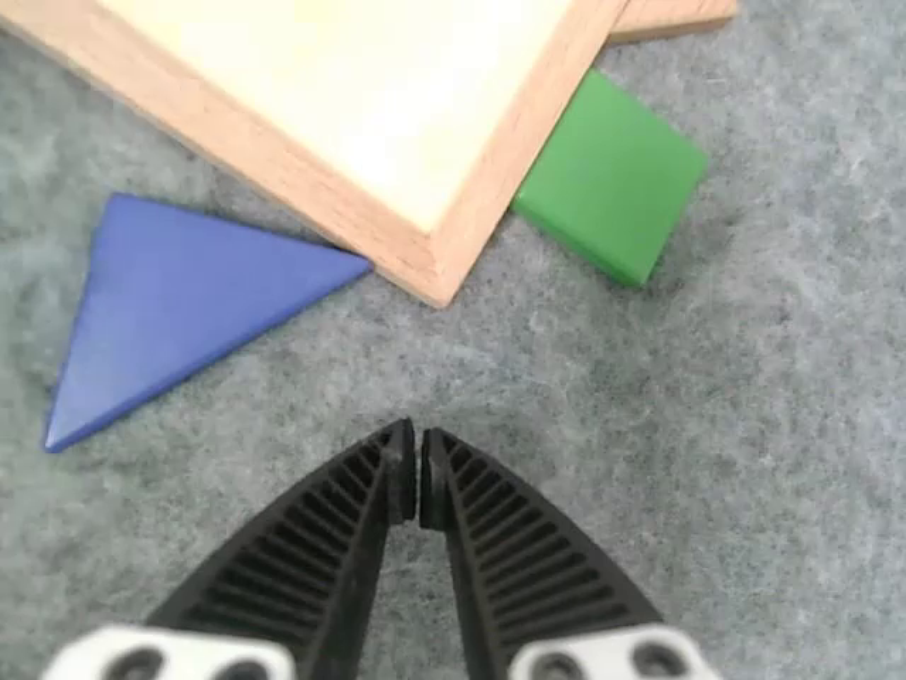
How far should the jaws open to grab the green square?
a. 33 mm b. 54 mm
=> a
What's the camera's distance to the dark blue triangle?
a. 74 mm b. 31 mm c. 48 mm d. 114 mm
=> d
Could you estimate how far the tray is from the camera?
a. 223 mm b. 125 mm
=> b
